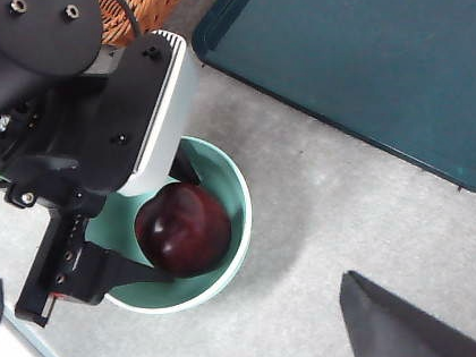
The left/right gap between the gripper fingers and the dark tray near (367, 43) measures 14.7cm to the right.
To face the dark tray head-on, the arm should shift in its camera frame up.
For the fingers to line up with the plum, the hand should shift 0.7cm to the right.
